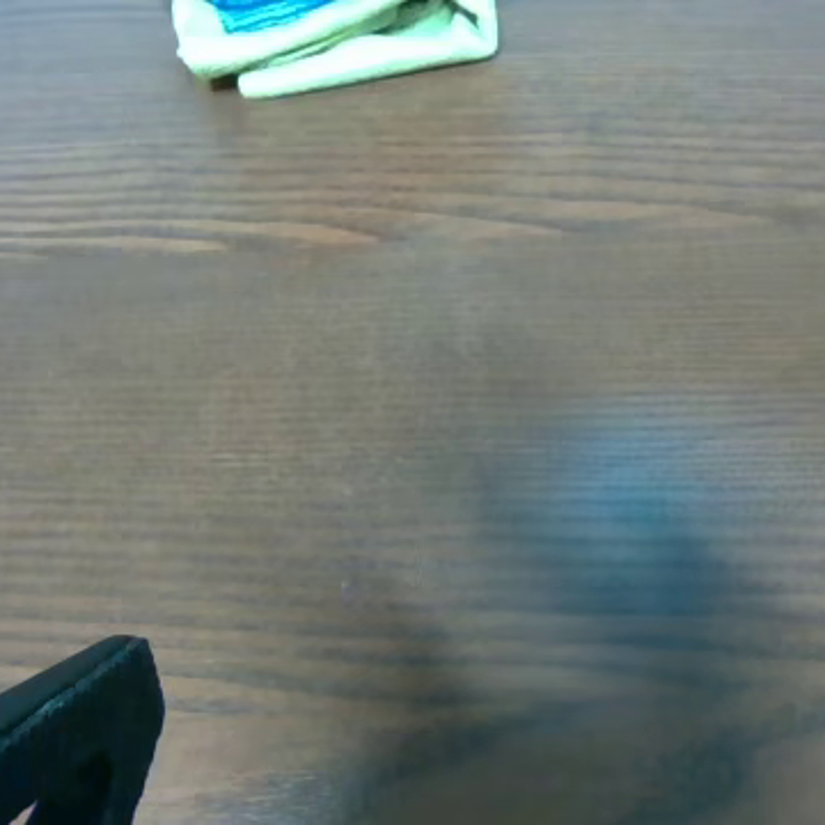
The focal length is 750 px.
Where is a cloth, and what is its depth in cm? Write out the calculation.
Position in the image: (296, 46)
Edges: (179, 49), (496, 49)
Size in pixels = 496 - 179 = 317 px
Real size ≈ 15.1 cm
Distance from the camera = focal length × real size / size in pixels = 750 × 15.1 / 317 = 35.7 cm
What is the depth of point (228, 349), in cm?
27.1
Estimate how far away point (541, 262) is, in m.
0.292
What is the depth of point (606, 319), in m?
0.273
